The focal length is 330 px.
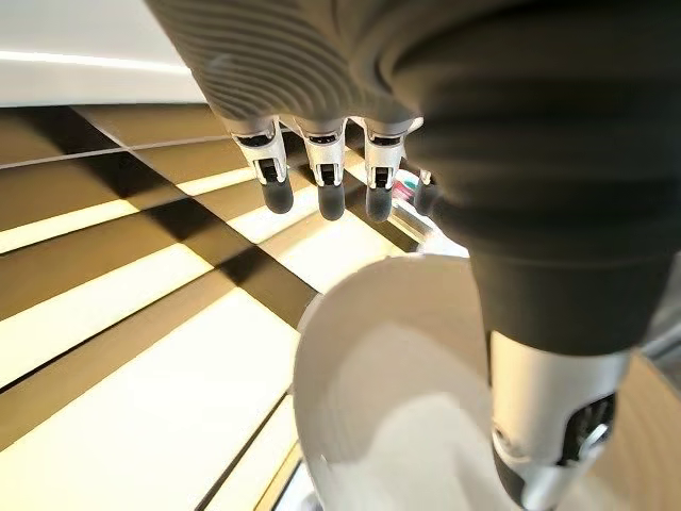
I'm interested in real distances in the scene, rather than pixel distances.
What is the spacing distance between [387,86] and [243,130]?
66 millimetres

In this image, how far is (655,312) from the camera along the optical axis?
0.060 meters

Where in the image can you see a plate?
[395,393]

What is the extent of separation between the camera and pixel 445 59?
0.159ft

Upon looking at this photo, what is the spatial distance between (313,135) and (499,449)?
130mm

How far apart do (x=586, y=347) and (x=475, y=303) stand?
0.125m

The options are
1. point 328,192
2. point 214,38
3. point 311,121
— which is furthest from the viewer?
point 328,192

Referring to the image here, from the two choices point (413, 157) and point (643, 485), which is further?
point (643, 485)

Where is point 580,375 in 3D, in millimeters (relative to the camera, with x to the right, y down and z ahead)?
(44, 19, 63)

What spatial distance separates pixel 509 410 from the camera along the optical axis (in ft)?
0.249

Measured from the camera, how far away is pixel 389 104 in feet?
0.297

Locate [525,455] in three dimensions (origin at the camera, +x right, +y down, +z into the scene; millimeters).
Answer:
(41, 42, 78)

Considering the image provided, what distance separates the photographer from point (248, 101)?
8.7cm

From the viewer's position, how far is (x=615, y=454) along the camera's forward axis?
0.128 metres

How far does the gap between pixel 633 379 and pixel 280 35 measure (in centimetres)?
15.8

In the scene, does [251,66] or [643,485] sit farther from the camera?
[643,485]

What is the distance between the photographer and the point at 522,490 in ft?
0.273

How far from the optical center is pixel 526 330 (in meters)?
0.064
